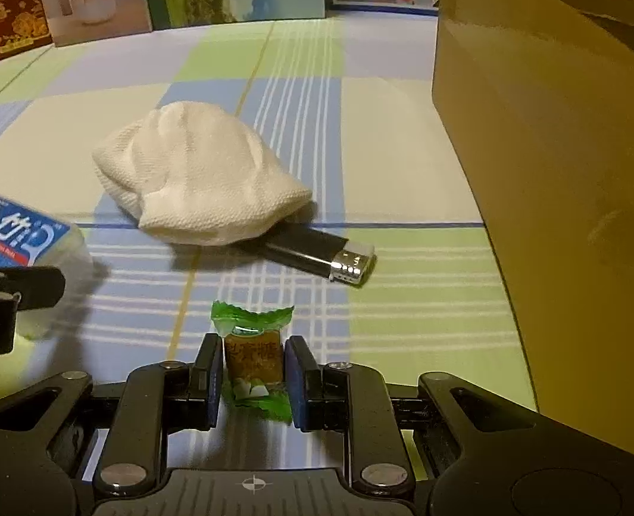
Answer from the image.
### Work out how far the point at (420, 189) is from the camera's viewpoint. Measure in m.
0.256 meters

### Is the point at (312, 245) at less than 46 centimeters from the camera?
yes

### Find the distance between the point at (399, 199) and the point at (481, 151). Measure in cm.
5.5 centimeters

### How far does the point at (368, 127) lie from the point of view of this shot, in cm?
30.0 centimeters

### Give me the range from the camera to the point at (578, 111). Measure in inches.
4.9 inches

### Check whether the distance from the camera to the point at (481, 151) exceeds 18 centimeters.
yes

